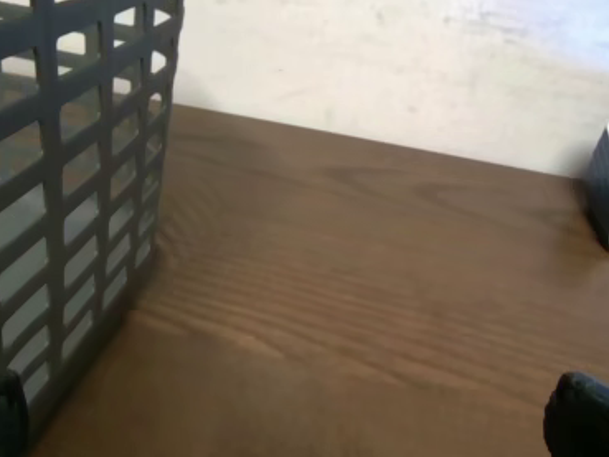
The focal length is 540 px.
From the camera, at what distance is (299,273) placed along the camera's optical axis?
39.3 cm

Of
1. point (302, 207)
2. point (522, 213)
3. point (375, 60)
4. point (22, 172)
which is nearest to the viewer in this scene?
point (22, 172)

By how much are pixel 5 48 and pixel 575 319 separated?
39.1cm

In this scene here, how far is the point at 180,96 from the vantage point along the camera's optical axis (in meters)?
0.627

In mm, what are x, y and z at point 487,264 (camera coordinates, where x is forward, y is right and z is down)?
(435, 146, 29)

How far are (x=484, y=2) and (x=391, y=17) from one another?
0.293ft

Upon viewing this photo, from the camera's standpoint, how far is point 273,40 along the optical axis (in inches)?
22.66

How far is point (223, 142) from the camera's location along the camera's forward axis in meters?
0.554

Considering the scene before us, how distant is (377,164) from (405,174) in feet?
0.105

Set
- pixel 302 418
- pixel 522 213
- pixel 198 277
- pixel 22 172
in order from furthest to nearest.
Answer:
pixel 522 213 → pixel 198 277 → pixel 302 418 → pixel 22 172

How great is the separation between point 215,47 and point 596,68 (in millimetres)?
396

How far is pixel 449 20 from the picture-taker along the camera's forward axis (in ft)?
1.759

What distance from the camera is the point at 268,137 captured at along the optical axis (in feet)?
1.889

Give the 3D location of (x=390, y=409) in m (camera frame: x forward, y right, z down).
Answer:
(0.304, 0.047, 0.101)

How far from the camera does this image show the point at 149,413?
278mm

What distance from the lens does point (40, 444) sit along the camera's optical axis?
0.255 metres

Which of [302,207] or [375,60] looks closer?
[302,207]

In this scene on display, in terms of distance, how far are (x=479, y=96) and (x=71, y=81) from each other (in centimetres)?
48.5

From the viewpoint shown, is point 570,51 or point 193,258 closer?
point 193,258

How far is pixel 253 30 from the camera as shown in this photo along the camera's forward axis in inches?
22.55

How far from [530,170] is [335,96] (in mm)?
229

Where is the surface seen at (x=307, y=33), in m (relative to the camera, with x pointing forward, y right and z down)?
(0.565, 0.003, -0.208)

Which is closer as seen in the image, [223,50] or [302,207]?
[302,207]
